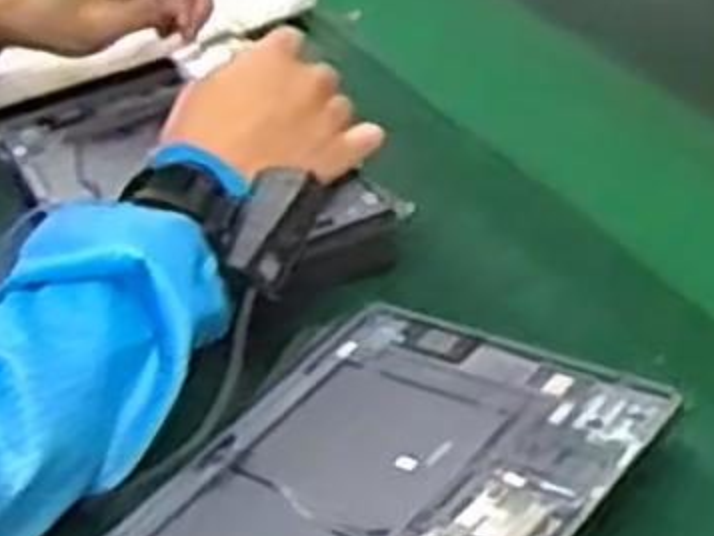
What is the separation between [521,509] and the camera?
609 mm

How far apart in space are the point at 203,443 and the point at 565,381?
0.526 ft

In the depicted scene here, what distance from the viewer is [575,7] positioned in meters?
1.477

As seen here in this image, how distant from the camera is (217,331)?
27.67 inches

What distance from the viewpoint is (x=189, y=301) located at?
0.690 m

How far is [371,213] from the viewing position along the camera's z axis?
807mm

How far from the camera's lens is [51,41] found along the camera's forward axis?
0.949m

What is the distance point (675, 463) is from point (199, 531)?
194mm

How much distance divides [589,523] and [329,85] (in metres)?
0.324

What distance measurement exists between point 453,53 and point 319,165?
0.602 meters

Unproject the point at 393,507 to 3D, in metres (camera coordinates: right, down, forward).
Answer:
(0.014, 0.095, 0.614)

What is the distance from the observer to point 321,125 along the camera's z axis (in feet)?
2.704

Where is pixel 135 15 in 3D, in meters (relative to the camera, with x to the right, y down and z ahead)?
(-0.131, -0.148, 0.914)

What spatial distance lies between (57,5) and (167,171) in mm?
227

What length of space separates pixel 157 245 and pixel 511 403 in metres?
0.173

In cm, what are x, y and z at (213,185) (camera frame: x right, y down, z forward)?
(-7.0, -4.0, 75.4)

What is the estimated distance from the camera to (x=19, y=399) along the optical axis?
614 mm

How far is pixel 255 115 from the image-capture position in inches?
31.59
